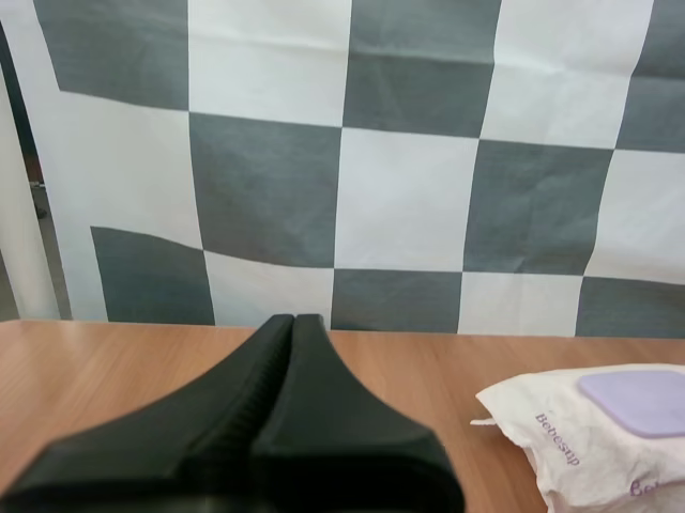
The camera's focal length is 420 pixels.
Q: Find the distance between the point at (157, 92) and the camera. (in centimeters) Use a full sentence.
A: The distance between the lens and the point at (157, 92) is 41.6 cm.
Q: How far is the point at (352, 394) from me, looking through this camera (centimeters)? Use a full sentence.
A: Relative to the camera, the point at (352, 394) sits at a depth of 7.9 cm.
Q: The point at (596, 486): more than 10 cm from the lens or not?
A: yes
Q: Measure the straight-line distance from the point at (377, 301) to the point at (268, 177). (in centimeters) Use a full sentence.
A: distance from the point at (377, 301) to the point at (268, 177) is roughly 19.1 cm
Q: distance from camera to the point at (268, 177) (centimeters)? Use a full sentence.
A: The point at (268, 177) lies at roughly 45.0 cm from the camera.
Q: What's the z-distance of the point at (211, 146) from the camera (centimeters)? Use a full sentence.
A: Measured from the camera, the point at (211, 146) is 43.6 cm away.
